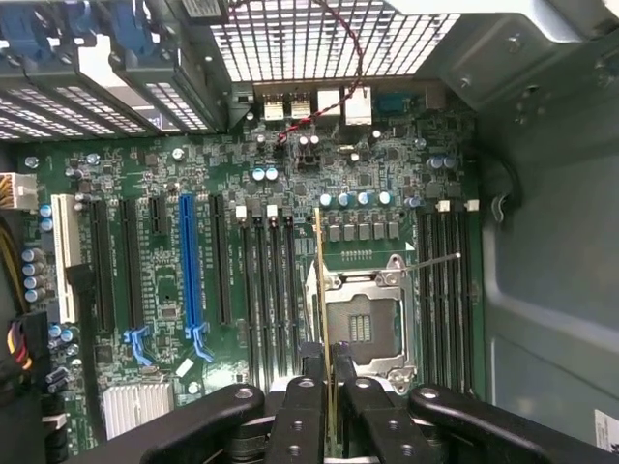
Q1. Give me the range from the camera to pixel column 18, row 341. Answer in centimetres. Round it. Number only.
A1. 23

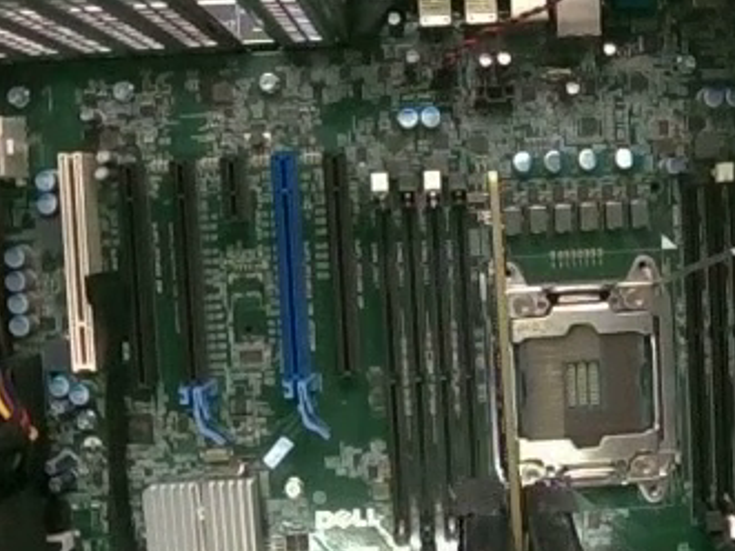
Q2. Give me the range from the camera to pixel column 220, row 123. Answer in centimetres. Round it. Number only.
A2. 36

